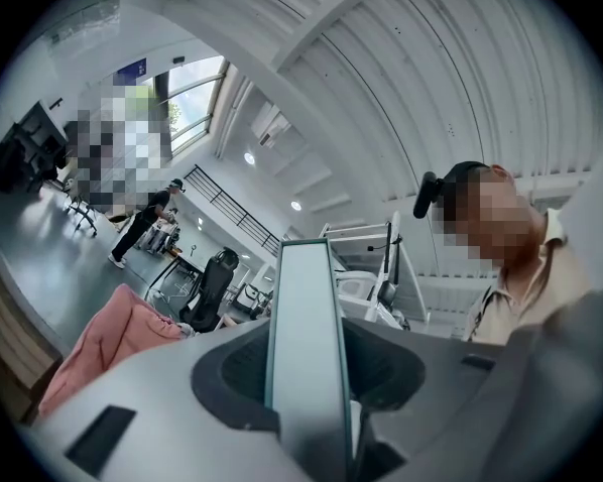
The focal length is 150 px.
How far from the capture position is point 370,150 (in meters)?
1.367

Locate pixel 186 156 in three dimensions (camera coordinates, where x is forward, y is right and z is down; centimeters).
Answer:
(440.7, -424.9, -309.7)

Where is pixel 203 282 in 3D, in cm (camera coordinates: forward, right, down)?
(144.1, -105.4, 44.7)

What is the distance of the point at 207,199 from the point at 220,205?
0.636 meters

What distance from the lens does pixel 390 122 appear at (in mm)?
1042

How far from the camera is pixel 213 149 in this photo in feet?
18.757

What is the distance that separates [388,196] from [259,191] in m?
7.034

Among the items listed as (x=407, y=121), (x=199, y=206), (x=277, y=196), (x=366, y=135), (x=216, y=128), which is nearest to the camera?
(x=407, y=121)

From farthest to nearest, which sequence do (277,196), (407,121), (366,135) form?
(277,196), (366,135), (407,121)

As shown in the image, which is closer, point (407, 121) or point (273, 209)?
point (407, 121)

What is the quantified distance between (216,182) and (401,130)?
7278 millimetres

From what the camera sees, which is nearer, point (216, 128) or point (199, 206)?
point (216, 128)

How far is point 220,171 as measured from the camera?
634.5 centimetres

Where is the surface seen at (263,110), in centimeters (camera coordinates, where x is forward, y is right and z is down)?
(390.2, -122.1, -416.1)

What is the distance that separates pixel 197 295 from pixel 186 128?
5387 mm

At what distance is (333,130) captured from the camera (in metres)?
1.370

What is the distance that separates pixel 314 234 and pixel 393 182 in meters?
7.782

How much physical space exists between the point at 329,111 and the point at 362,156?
1.928ft

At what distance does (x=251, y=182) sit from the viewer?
730.1cm

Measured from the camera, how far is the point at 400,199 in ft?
5.270

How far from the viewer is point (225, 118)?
4.171 meters

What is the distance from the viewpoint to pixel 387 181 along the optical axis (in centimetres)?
152.9

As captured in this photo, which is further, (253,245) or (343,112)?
(253,245)
